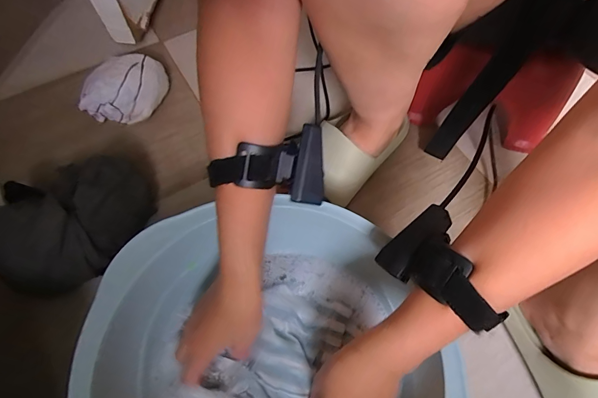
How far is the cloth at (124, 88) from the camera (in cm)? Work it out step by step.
Edges: (81, 88), (169, 88)
Physical span ≈ 13.1 cm
Span in pixels = 169 - 81 = 88 px
Focal length ≈ 360 px
Depth = focal length · physical span / span in pixels = 360 · 13.1 / 88 = 53.6 cm
